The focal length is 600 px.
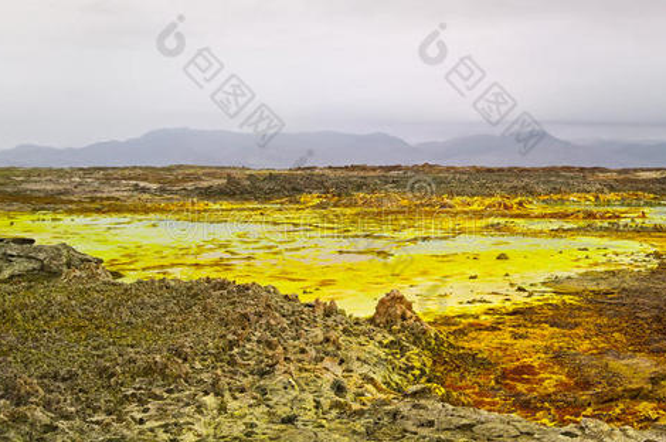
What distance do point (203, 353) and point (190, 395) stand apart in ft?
5.42

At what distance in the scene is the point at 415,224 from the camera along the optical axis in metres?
40.7

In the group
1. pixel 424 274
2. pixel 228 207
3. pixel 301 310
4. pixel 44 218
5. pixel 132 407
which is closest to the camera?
pixel 132 407

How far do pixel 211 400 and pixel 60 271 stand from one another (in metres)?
11.6

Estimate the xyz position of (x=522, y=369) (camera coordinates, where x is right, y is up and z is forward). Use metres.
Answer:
(3.66, -2.86, 11.51)

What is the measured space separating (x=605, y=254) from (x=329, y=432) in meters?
22.8

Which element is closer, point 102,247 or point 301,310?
point 301,310

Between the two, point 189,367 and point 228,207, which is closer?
point 189,367

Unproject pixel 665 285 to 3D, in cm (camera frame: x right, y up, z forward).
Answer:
(1078, -209, 1917)

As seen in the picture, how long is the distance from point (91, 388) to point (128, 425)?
1330 millimetres

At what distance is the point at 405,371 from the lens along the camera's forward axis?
11227 mm

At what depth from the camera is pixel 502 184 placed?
69.9m

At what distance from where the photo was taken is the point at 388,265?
24066mm

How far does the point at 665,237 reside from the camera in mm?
32514

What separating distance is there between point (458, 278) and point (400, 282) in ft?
7.38

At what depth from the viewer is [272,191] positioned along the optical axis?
68483 mm

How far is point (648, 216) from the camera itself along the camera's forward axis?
4669cm

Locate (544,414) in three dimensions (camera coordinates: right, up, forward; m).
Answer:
(3.29, -3.00, 9.25)

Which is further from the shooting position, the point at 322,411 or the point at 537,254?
the point at 537,254

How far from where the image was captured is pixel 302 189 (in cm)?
6934

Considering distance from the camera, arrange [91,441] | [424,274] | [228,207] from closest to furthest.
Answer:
[91,441] → [424,274] → [228,207]

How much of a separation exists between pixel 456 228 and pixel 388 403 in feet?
98.9

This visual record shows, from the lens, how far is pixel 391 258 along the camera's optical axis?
25900 millimetres
